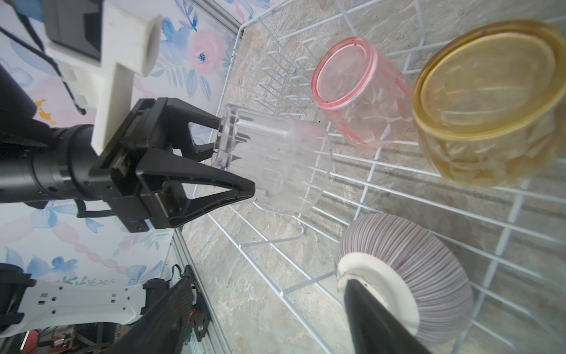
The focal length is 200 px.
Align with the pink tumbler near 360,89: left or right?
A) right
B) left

A

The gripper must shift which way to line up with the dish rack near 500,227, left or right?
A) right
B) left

A

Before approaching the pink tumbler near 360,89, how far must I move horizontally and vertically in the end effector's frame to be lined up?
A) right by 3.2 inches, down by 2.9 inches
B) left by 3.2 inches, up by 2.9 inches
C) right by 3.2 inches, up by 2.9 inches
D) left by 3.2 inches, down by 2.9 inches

C

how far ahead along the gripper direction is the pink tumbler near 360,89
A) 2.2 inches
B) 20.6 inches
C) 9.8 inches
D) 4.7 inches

D

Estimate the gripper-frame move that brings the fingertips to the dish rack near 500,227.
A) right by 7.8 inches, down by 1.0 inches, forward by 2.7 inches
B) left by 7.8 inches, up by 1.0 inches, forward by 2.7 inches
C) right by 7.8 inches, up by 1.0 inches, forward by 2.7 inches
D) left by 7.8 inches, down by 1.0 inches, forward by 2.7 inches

A

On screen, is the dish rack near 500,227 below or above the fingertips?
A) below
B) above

B

